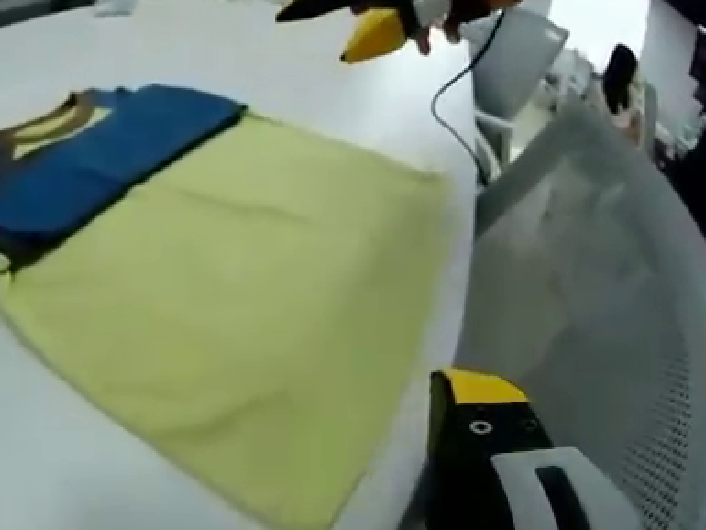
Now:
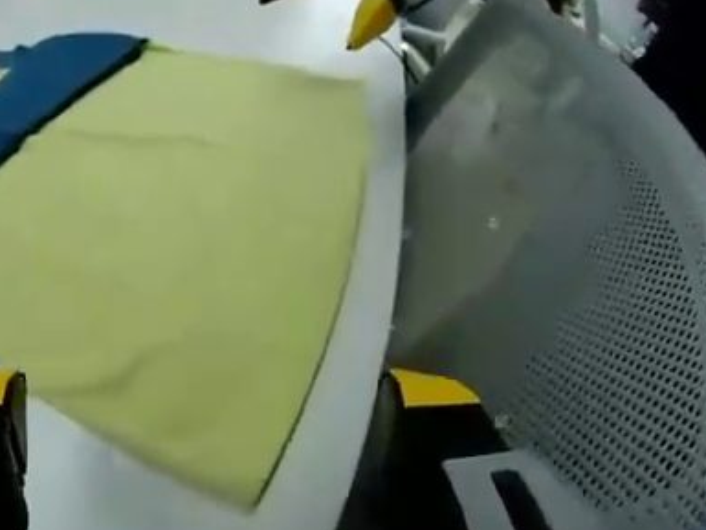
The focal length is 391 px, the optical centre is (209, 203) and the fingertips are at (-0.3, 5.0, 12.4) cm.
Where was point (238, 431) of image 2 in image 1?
[310, 482]
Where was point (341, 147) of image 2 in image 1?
[416, 238]
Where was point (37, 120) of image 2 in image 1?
[143, 171]
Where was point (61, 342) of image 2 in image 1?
[159, 386]
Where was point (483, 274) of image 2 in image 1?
[526, 361]
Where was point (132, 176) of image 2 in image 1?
[234, 244]
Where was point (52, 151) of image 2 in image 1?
[157, 204]
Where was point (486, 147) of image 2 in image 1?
[539, 236]
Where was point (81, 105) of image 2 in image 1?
[184, 163]
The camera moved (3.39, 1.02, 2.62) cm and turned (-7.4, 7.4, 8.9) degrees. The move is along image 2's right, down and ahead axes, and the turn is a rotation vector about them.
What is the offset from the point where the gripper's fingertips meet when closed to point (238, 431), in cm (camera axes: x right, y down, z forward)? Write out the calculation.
In image 1: (310, 482)
Lens distortion: too large to triangulate
Depth by eye ~ 14.3 cm
Right of the camera ~ 1.2 cm
Down from the camera ~ 9.5 cm
From the fingertips = (right, down, depth) - fingertips = (1.2, 9.5, 14.3) - (-0.3, 5.0, 12.4) = (1.5, 4.5, 1.9) cm
Is that point where the fingertips would close? no
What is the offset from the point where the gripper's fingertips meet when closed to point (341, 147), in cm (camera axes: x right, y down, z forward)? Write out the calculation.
In image 1: (416, 238)
Lens distortion: too large to triangulate
Depth by eye ~ 28.9 cm
Right of the camera ~ 10.3 cm
Down from the camera ~ -4.3 cm
From the fingertips = (right, down, depth) - fingertips = (10.3, -4.3, 28.9) - (-0.3, 5.0, 12.4) = (10.6, -9.3, 16.5) cm
Is that point where the fingertips would close? no
